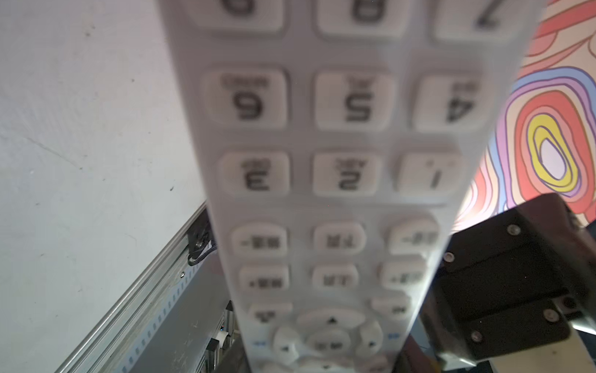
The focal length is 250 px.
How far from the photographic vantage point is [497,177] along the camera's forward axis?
2.051 feet

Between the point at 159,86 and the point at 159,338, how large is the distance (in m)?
0.357

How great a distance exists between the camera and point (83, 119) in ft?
0.629

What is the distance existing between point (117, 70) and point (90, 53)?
2.2 centimetres

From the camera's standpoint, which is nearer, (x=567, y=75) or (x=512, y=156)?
(x=567, y=75)

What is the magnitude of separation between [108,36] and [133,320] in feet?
0.984

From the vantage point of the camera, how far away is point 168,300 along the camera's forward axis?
0.396m

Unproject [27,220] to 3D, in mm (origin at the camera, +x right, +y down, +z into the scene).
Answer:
(-174, 21, 175)

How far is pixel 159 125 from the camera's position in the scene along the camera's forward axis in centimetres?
27.0

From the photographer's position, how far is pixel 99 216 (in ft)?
0.756

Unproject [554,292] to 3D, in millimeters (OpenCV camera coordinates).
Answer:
(141, 54, 122)

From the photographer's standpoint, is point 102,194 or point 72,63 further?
point 102,194

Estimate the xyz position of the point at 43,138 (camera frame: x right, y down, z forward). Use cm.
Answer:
(-15.8, -2.8, 17.1)

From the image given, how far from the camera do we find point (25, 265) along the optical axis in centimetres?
18.2

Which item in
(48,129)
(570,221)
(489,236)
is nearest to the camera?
(570,221)

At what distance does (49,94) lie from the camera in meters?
0.167

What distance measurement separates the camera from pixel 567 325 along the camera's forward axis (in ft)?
0.381

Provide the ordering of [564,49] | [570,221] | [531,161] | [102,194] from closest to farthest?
1. [570,221]
2. [102,194]
3. [564,49]
4. [531,161]

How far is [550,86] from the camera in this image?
0.502m

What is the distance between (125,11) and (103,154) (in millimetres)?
103

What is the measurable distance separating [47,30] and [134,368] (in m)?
0.385

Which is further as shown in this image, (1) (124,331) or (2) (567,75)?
(2) (567,75)
